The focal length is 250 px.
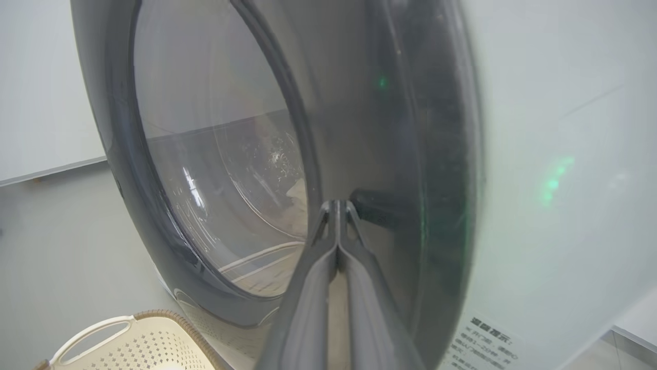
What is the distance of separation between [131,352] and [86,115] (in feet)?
2.193

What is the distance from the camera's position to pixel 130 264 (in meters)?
0.629

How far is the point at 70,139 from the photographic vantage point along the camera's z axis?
64.1 cm

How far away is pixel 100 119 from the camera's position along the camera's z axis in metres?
0.277

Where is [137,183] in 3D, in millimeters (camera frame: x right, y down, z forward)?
(-231, -25, 302)

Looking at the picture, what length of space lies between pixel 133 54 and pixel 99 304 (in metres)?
0.560

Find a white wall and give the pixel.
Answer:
[36,76]

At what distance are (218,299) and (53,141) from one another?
725 mm

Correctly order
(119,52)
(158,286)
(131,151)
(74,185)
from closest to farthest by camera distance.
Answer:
(119,52) → (131,151) → (158,286) → (74,185)

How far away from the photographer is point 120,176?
0.990 ft

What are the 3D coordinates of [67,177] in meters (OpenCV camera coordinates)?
(-0.923, -0.097, 0.855)

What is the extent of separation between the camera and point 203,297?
28.5cm

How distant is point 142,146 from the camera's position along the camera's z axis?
293mm

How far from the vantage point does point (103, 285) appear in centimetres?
56.8

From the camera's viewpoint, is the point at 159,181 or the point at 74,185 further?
the point at 74,185

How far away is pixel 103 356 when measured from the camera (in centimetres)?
34.6

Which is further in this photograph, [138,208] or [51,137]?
[51,137]

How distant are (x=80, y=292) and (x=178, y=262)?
464 mm
